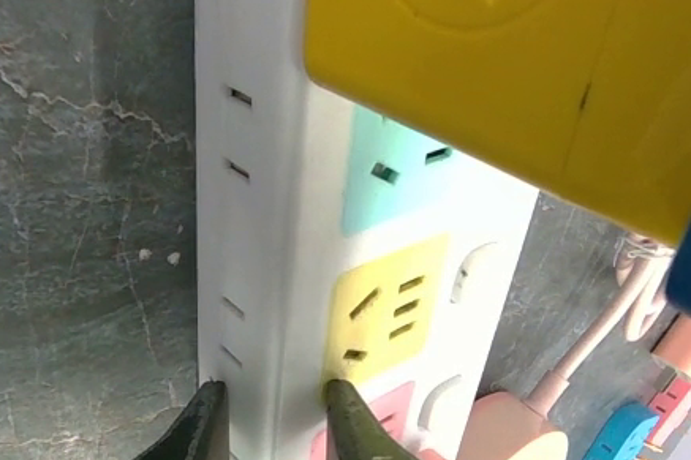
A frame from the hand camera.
Measured along the approach axis, the fingertips are short of the white power strip by 0.9 cm.
